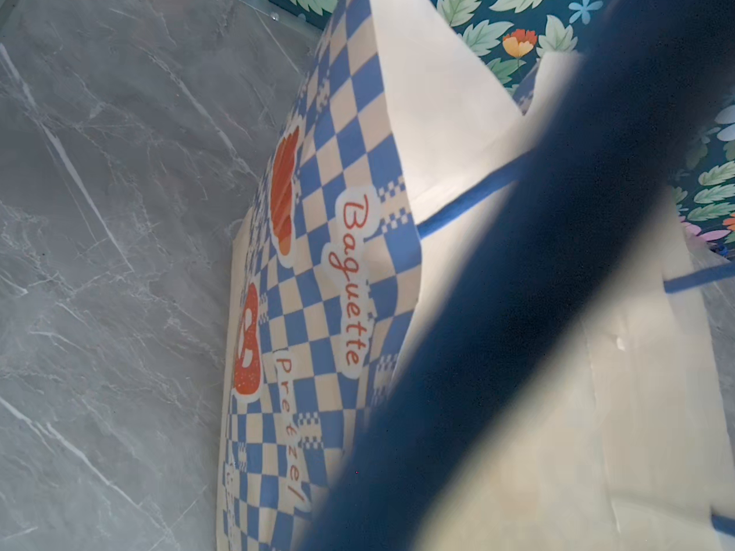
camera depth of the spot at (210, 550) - 29.0 cm
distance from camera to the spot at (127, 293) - 31.2 cm
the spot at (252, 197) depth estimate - 37.7 cm
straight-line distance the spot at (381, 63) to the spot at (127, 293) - 30.2 cm
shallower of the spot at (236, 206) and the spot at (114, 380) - the spot at (114, 380)
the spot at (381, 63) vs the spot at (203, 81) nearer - the spot at (381, 63)
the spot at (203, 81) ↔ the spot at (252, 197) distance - 12.3 cm
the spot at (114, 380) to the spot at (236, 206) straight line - 16.9 cm
